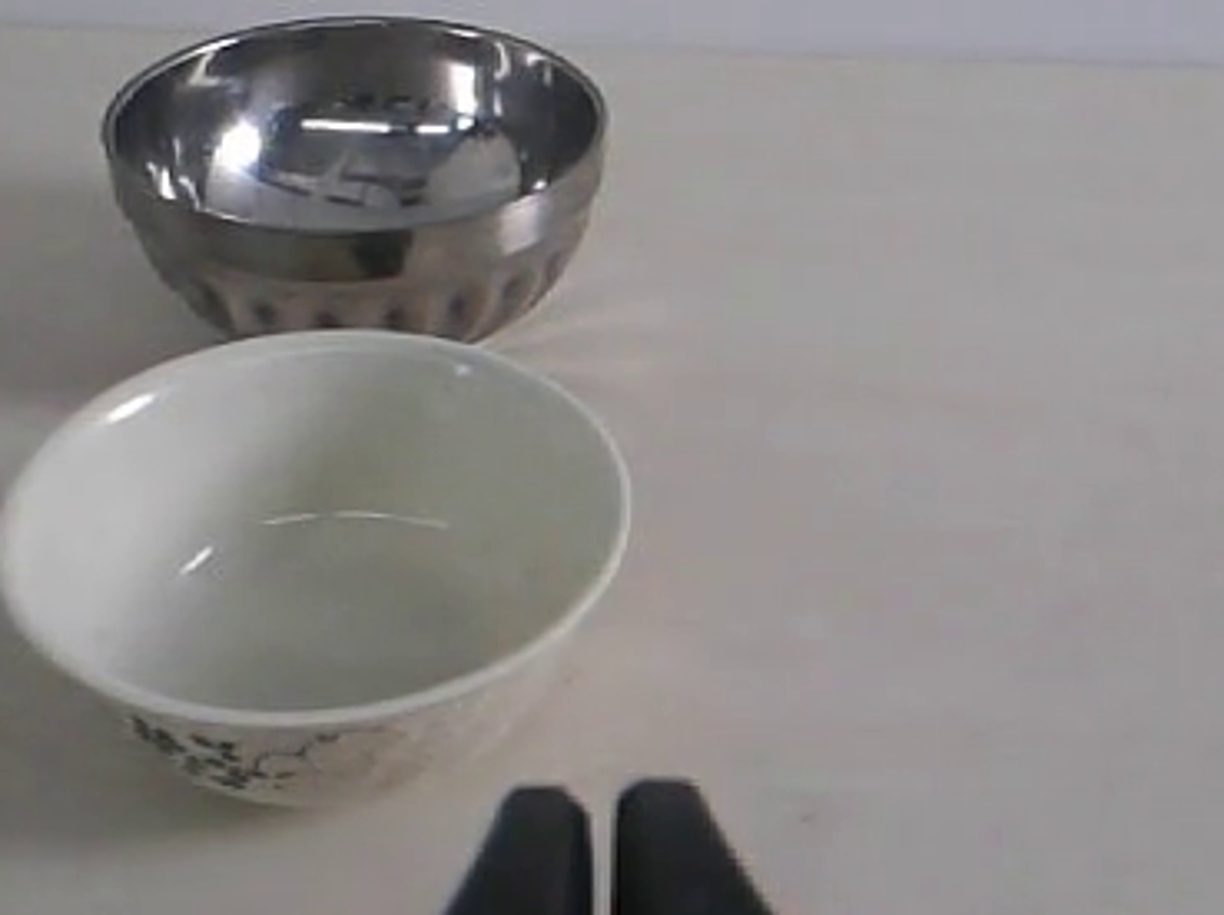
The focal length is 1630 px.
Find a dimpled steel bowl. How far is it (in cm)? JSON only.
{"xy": [356, 164], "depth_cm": 49.1}
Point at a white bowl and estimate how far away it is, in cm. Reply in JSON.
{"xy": [313, 558], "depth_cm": 39.2}
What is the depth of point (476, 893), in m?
0.097
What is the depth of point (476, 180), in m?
0.486
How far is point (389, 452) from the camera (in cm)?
39.0
